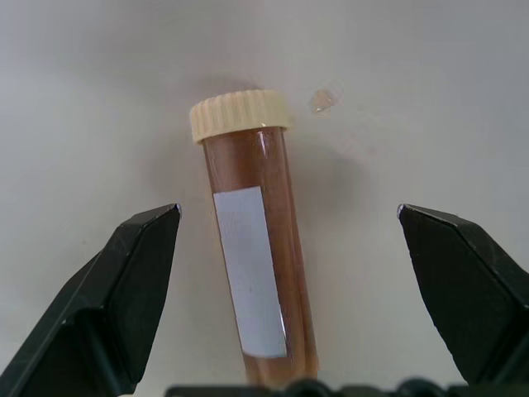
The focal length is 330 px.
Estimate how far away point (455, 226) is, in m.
0.076
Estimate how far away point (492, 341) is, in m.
0.064
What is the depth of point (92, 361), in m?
0.060
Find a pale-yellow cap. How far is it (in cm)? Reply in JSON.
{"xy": [250, 109], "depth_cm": 10.9}
